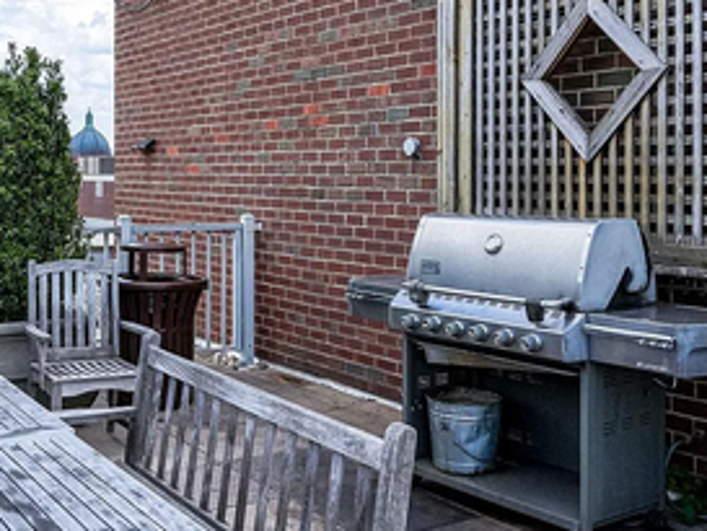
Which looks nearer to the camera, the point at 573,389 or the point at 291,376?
the point at 573,389

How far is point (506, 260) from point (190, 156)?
4277 millimetres

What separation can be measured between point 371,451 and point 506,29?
2815mm

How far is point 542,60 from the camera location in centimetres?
414

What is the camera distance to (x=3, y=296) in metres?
5.14

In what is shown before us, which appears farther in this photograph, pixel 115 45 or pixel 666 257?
pixel 115 45

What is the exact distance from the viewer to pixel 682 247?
373 centimetres

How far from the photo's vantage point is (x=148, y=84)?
770 cm

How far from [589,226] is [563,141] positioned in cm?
94

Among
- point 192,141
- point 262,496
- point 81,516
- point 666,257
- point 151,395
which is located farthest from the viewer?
point 192,141

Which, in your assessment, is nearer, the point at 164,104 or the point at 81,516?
the point at 81,516

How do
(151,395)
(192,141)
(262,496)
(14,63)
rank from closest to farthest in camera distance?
(262,496) < (151,395) < (14,63) < (192,141)

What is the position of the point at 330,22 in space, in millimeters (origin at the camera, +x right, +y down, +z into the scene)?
(-160, -1569, 5775)

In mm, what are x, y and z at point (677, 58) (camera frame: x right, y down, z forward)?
(1243, -817, 3710)

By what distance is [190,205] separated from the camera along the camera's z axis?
23.9 ft

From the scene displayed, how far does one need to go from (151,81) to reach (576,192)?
4.61 m

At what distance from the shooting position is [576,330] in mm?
3279

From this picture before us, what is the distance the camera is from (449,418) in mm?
3813

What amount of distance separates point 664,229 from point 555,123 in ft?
2.22

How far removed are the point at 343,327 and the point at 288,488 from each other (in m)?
3.49

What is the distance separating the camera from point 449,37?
15.0ft

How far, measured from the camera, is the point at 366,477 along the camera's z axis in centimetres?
211

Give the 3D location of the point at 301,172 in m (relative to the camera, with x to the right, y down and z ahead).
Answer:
(-0.36, -0.63, 6.09)
